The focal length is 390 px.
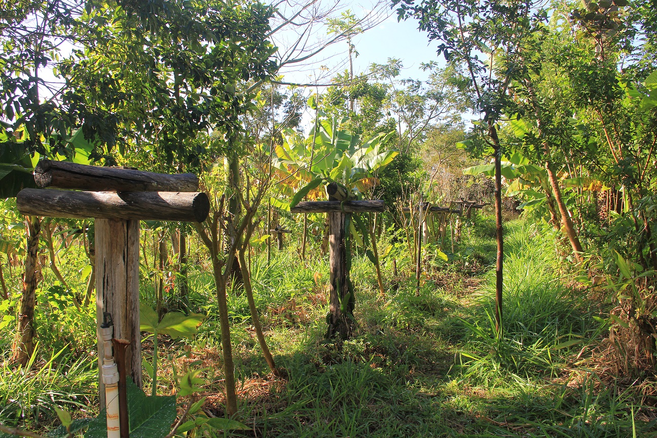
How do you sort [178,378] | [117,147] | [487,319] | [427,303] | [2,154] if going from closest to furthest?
[2,154], [178,378], [117,147], [487,319], [427,303]

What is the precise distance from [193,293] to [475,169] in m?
5.87

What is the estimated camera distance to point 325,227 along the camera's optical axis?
24.4 ft

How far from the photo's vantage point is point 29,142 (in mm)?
2486

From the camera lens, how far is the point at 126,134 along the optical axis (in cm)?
296

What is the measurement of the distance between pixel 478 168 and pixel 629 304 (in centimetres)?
480

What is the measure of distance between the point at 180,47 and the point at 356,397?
3102 millimetres

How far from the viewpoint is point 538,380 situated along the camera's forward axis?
3465mm

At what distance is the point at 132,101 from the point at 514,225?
1285 centimetres

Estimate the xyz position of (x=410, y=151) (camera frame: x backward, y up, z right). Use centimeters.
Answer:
(-1164, 201, 244)

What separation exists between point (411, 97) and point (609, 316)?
833 centimetres

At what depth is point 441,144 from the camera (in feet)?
60.9

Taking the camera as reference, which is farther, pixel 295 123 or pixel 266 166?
pixel 266 166

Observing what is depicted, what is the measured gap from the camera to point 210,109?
2822 millimetres

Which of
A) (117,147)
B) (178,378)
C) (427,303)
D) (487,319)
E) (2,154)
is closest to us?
(2,154)

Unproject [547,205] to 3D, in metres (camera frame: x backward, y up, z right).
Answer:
(-6.12, 0.21, 3.42)

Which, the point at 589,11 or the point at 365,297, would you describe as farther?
the point at 365,297

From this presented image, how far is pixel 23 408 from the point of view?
292cm

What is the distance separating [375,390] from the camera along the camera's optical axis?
3.50 metres

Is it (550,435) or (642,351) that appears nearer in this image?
(550,435)

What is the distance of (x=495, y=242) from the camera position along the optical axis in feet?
36.1

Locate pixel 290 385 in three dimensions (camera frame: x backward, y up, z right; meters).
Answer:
(-3.46, -1.47, -0.34)

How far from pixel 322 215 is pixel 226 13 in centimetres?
480
